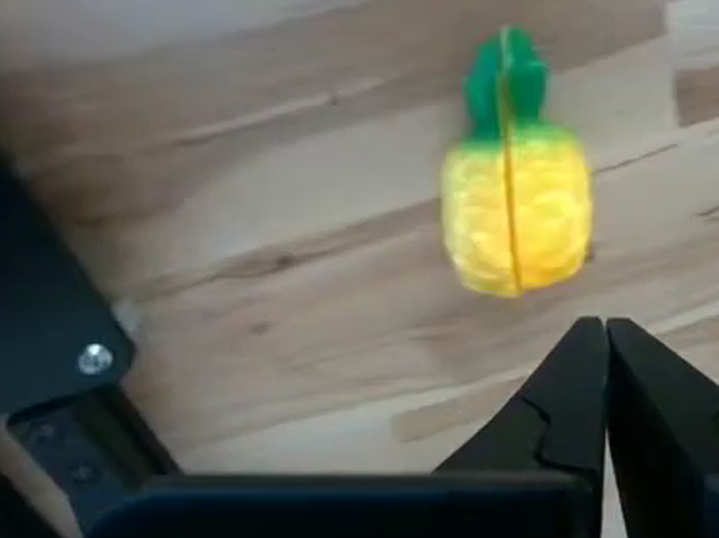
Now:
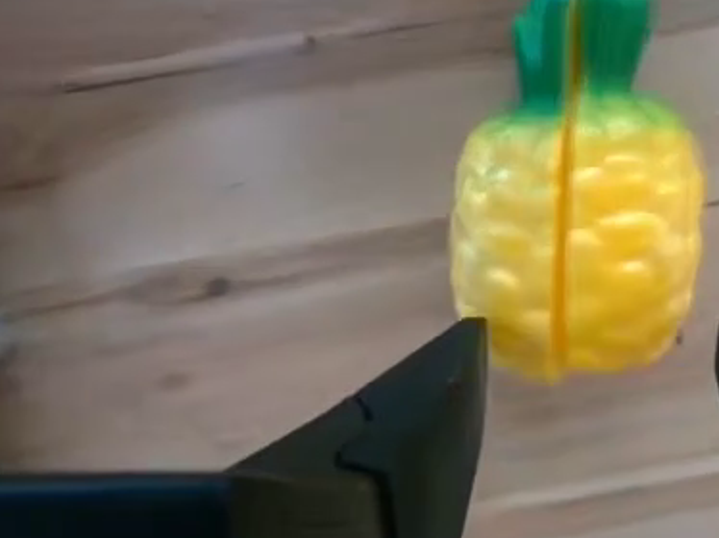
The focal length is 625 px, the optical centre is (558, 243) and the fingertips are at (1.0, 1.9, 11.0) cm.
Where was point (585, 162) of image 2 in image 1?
[519, 168]
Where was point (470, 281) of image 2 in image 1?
[459, 243]
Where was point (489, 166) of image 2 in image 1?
[463, 175]
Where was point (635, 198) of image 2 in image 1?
[551, 185]
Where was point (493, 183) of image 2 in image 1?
[466, 185]
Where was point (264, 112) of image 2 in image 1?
[309, 147]
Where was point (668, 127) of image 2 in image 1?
[564, 141]
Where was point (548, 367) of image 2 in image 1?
[511, 287]
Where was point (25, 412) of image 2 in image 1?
[156, 363]
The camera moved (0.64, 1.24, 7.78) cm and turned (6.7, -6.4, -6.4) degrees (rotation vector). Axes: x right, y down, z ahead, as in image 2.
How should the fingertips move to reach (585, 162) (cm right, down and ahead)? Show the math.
Match in image 1: (519, 168)
Lens distortion: small
Without the rotation = (519, 168) rotated by (-6.7, 6.4, 6.4) degrees = (593, 241)
Shift in y = 241 − 162 = 79 px
Pixels from centre = 241 − 243 = -2 px
Depth = (focal length × move down − pixels from centre × move ahead) / shift = (625 × 1.24 − (-2) × 7.78) / 79 = (775 − (-15.56)) / 79 = 790.56 / 79 = 10.0 cm
Right of the camera = (x − centre x) × depth / focal length = (585 − 558) × 10.0 / 625 = 0.4 cm
Down from the camera = (y − centre y) × depth / focal length = (162 − 243) × 10.0 / 625 = -1.3 cm
Offset = (right, down, depth) − fingertips = (0.4, -1.3, 10.0) − (1.0, 1.9, 11.0) = (-0.6, -3.2, -1.0) cm
Between the fingers? no
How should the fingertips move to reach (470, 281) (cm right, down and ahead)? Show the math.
Match in image 1: (459, 243)
Lens distortion: small
Without the rotation = (459, 243) rotated by (-6.7, 6.4, 6.4) degrees = (526, 309)
Shift in x = 526 − 470 = 56 px
Pixels from centre = 526 − 558 = -32 px
Depth = (focal length × move right − pixels from centre × move ahead) / shift = (625 × 0.64 − (-32) × 7.78) / 56 = (400 − (-248.96)) / 56 = 648.96 / 56 = 11.6 cm
Right of the camera = (x − centre x) × depth / focal length = (470 − 558) × 11.6 / 625 = -1.6 cm
Down from the camera = (y − centre y) × depth / focal length = (281 − 243) × 11.6 / 625 = 0.7 cm
Offset = (right, down, depth) − fingertips = (-1.6, 0.7, 11.6) − (1.0, 1.9, 11.0) = (-2.6, -1.2, 0.6) cm
Between the fingers? maybe
